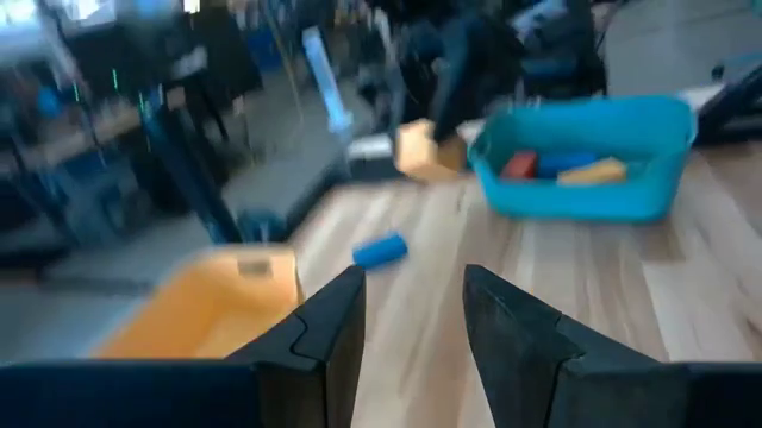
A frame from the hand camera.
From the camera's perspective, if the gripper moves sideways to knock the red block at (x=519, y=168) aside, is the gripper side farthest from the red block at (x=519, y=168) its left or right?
Left.

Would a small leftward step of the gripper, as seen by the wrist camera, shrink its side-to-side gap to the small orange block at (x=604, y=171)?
No.

